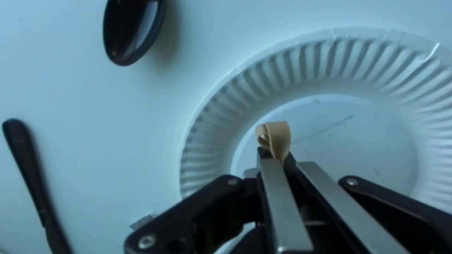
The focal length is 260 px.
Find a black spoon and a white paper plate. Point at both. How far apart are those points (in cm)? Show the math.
Black spoon: at (134, 17), depth ≈ 15.9 cm
White paper plate: at (352, 81), depth ≈ 16.9 cm
Difference in the image plane ≈ 14.4 cm
Depth difference = 16.9 - 15.9 = 1.0 cm
Straight-line distance = √(difference in the image plane² + depth difference²) = √(14.4² + 1.0²) = 14.4 cm
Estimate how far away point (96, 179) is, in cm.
22.6
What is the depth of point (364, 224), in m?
0.085
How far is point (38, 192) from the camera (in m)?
0.234
